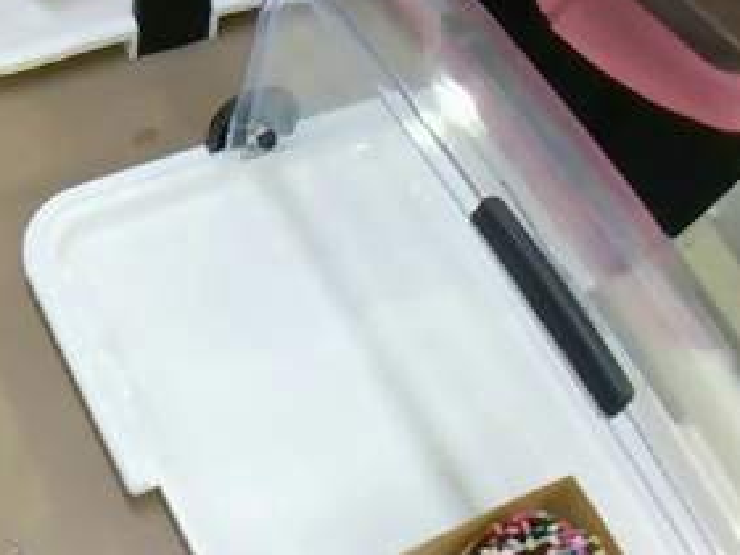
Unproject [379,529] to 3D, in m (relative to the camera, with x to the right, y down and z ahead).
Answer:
(0.006, 0.130, 0.481)

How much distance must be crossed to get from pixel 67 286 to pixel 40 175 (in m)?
0.097

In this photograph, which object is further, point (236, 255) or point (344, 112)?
point (344, 112)

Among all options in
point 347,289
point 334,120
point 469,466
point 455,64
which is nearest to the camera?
point 455,64

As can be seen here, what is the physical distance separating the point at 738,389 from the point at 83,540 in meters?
0.315

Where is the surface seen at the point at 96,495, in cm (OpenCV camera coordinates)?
(-13.8, 11.0, 46.0)

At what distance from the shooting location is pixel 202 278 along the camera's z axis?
53.3 centimetres

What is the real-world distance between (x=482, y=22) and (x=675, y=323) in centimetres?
18.9

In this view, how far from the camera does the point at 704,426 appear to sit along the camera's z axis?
1.117 ft

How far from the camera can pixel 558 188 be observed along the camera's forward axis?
1.289ft

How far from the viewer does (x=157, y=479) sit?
44.6 cm

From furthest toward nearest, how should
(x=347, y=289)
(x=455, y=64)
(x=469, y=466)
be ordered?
(x=347, y=289)
(x=469, y=466)
(x=455, y=64)

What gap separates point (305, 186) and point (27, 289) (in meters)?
0.180

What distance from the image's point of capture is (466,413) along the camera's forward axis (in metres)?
0.531

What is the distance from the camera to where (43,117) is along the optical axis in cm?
57.6

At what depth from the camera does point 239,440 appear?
0.488m

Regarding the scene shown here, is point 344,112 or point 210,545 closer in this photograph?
point 210,545

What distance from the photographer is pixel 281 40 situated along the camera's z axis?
1.583 feet

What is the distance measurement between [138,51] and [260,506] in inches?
12.55

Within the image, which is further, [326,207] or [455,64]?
[326,207]

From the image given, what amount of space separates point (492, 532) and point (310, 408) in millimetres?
119

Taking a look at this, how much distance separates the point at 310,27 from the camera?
18.83 inches

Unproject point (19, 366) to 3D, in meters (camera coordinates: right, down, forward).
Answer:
(-0.188, 0.047, 0.487)
